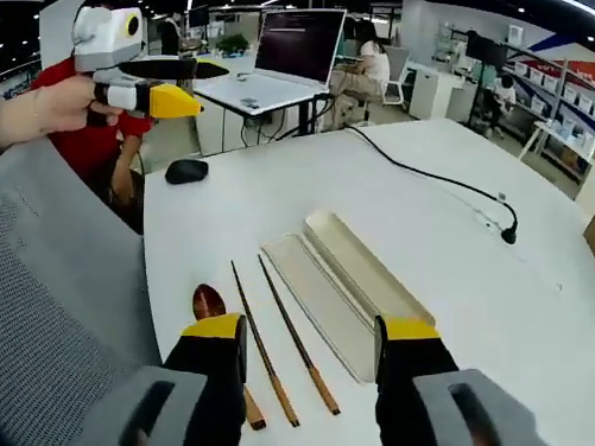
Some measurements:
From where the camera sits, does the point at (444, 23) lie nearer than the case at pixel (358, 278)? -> no
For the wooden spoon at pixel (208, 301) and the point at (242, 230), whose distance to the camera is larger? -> the point at (242, 230)
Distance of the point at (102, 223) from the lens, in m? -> 0.287m
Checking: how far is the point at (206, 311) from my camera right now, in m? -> 0.273m
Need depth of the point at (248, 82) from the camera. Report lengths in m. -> 0.702m
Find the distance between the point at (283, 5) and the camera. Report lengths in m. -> 3.657m
